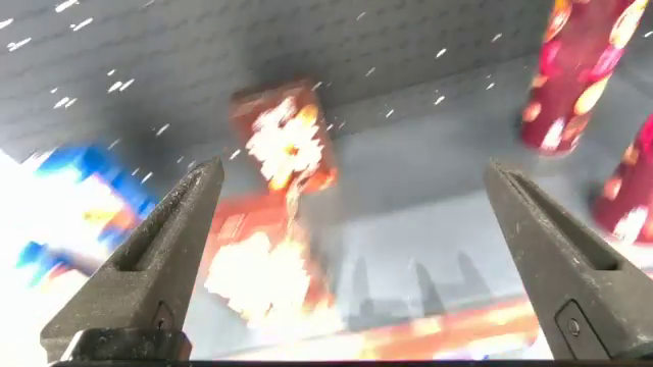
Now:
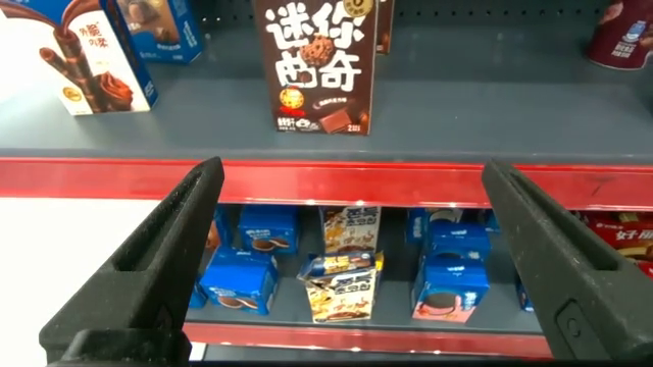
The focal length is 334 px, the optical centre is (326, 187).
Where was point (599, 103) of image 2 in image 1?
hidden
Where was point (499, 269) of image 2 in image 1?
hidden
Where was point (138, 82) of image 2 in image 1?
hidden
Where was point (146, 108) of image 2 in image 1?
hidden
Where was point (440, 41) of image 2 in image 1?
[381, 154]
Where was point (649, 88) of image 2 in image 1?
[579, 180]
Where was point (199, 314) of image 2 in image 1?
out of view
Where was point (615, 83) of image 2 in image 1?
[548, 179]
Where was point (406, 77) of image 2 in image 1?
[355, 219]
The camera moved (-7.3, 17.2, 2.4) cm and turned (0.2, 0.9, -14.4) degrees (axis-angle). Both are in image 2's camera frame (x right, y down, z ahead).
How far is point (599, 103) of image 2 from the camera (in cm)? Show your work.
In image 1: hidden, so can't triangulate
Estimated depth: about 33.7 cm
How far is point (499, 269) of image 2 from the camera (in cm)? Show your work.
In image 1: hidden, so can't triangulate
Estimated depth: about 65.9 cm
